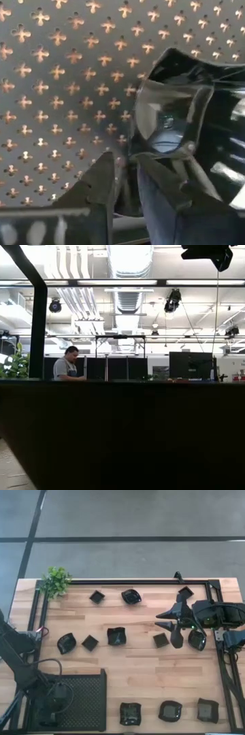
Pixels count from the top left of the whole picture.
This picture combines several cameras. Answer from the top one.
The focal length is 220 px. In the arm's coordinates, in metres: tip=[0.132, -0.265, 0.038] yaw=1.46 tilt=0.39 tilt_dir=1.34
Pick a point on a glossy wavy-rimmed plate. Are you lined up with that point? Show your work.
Glossy wavy-rimmed plate: pixel (209, 122)
Going straight down, the gripper lands at: (106, 137)
Error right in the picture ≈ 0.059 m
Error up in the picture ≈ 0.010 m
Picture right, in the arm's axes = (cos(yaw), sin(yaw)) = (cos(1.46), sin(1.46)) = (0.111, 0.994)
Picture up, in the arm's axes = (-sin(yaw), cos(yaw)) = (-0.994, 0.111)
Move = error right · picture right + error up · picture up = 0.059 · (0.111, 0.994) + 0.010 · (-0.994, 0.111) = (-0.003, 0.060) m
Target = tip + move = (0.132, -0.265) + (-0.003, 0.060) = (0.129, -0.205) m
Distance to move = √((-0.003)² + 0.060²) = 0.060 m
Lined up (within 0.02 m)? 0.060 ≥ 0.02, so no
